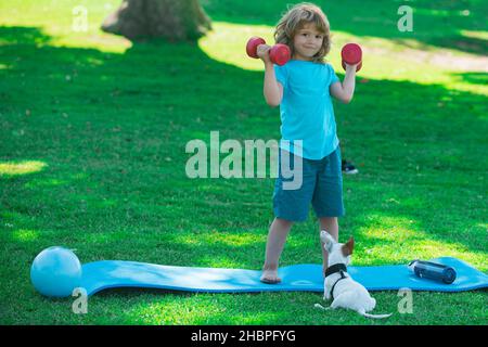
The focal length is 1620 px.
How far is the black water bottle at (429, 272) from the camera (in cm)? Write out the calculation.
Opposite edges: (408, 265), (456, 277)
Physical size ≈ 32.5 cm
Size in pixels = √((456 − 408)² + (277 − 265)²) = 49 px
Distance = focal length × physical size ÷ size in pixels = 1620 × 32.5 ÷ 49 = 1074.5 cm
